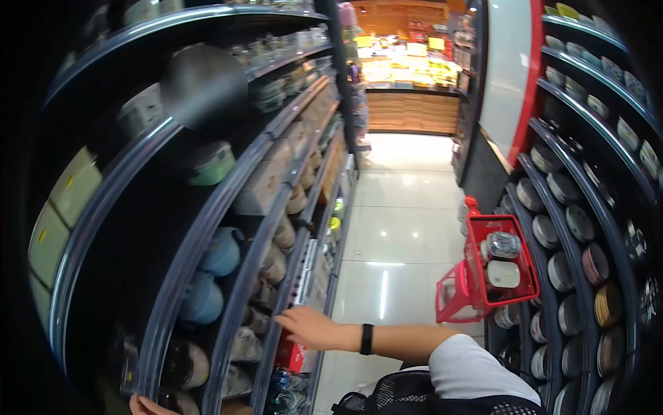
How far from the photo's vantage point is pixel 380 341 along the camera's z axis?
0.367 meters

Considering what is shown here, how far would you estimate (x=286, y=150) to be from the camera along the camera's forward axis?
35.40 inches

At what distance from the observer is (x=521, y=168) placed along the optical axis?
1036 mm

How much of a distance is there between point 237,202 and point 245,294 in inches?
12.56

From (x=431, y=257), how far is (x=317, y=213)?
1.159 meters

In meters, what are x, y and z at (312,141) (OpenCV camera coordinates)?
(-0.204, -0.423, 1.147)

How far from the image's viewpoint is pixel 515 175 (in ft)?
3.646

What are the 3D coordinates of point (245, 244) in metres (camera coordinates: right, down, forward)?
(-0.355, 0.099, 0.663)

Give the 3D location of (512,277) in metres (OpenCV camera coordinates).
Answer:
(0.816, 0.304, 0.794)

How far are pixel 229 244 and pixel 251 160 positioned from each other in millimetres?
269

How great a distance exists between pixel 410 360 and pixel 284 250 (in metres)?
0.751

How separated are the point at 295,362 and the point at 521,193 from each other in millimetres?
1695

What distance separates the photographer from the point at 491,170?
55.69 inches

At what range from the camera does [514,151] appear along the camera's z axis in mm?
1054

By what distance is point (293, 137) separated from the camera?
95.1 cm

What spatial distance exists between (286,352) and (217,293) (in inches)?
27.02

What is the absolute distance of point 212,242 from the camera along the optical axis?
21.99 inches

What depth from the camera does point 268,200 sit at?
0.740 m
